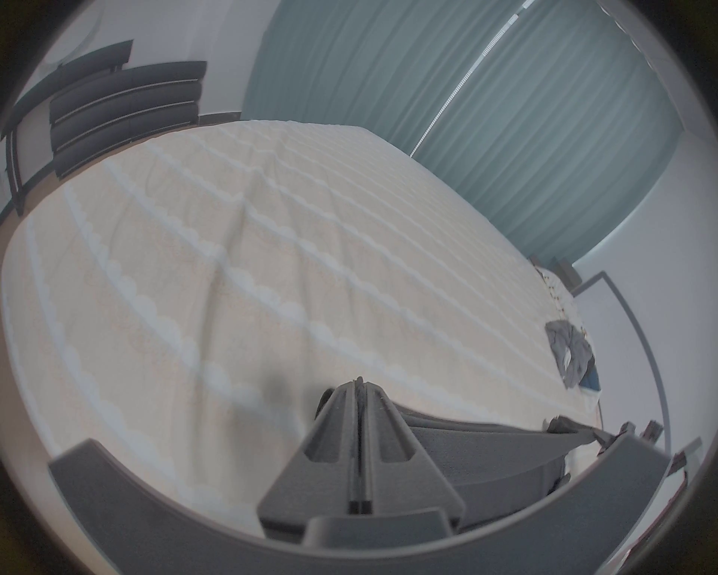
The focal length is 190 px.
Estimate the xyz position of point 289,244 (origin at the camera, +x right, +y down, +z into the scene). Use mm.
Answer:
(-74, -46, 201)

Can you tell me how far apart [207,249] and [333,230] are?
0.151 m

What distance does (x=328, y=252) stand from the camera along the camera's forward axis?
0.221 m

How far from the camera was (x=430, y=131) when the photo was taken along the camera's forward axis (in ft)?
3.441

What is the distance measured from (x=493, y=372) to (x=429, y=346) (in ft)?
0.461

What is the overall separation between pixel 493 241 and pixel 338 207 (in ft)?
2.513

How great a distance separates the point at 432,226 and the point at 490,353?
299 mm

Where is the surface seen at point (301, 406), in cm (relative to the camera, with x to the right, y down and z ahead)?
(-4.1, 8.6, 12.4)

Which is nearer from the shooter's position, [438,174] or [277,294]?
[277,294]

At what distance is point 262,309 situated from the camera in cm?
15.0

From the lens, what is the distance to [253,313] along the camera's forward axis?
0.145 m

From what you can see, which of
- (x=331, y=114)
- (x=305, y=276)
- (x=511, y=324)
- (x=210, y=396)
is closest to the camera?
(x=210, y=396)

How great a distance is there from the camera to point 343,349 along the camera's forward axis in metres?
0.166

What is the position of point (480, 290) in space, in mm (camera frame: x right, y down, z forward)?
(257, 7, 365)

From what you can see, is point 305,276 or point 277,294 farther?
point 305,276

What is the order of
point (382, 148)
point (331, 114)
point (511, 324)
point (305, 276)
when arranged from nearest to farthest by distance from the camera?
point (305, 276)
point (511, 324)
point (382, 148)
point (331, 114)

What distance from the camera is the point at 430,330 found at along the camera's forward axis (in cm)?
22.9

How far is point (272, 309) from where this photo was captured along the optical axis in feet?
0.508

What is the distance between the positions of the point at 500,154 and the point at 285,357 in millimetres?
1623

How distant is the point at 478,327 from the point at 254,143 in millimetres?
534

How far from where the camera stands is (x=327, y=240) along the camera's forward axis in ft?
0.762

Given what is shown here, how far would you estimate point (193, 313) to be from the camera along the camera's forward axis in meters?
0.119

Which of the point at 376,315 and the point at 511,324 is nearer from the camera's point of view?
the point at 376,315
